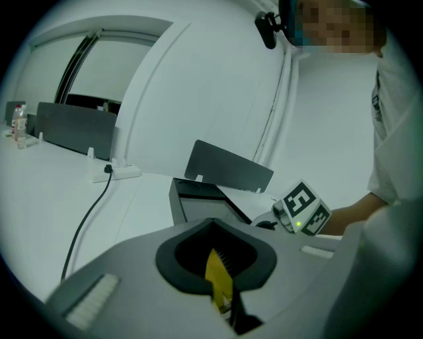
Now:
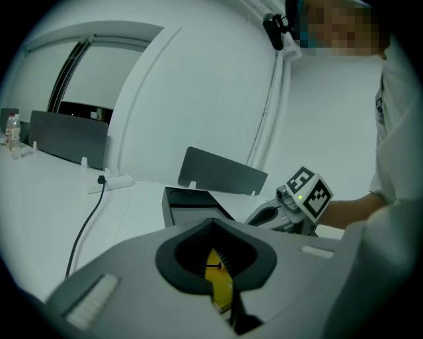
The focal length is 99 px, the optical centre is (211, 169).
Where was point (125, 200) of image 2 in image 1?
[131, 190]
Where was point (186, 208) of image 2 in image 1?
[194, 199]
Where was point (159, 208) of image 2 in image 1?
[166, 199]
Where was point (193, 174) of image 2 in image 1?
[200, 168]
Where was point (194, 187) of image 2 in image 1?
[201, 181]
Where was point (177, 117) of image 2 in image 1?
[185, 110]
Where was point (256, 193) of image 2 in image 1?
[261, 190]
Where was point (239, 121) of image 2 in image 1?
[247, 117]
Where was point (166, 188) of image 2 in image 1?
[174, 179]
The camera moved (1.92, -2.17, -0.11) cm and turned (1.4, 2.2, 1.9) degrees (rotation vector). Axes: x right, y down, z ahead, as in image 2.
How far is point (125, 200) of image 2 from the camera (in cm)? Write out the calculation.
In image 1: (131, 190)
Lens distortion: too large to triangulate
Estimated depth ≈ 29.3 cm
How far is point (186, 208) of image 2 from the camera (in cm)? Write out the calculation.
In image 1: (194, 199)
Lens distortion: small
Without the rotation = (194, 199) rotated by (-1.4, -2.2, -1.9) degrees = (191, 203)
Shift in x = 191 - 186 = 5 px, too small to triangulate
Estimated depth ≈ 30.8 cm
